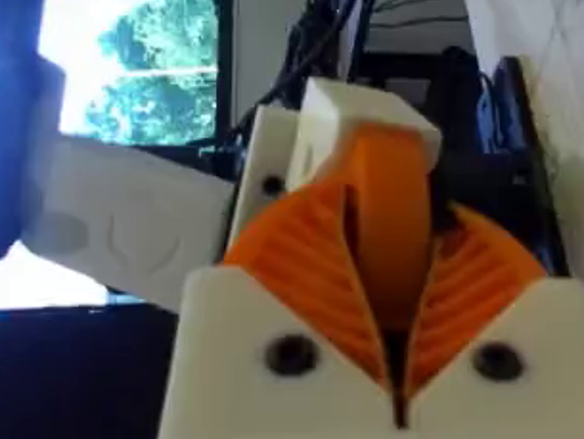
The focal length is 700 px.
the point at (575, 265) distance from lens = 0.390 meters.
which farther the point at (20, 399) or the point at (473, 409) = The point at (20, 399).
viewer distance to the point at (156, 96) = 2.996 meters.
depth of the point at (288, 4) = 2.741 meters.
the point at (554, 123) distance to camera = 0.410 meters.
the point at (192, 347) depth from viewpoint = 0.143 meters.
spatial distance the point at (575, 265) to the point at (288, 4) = 2.516 meters.
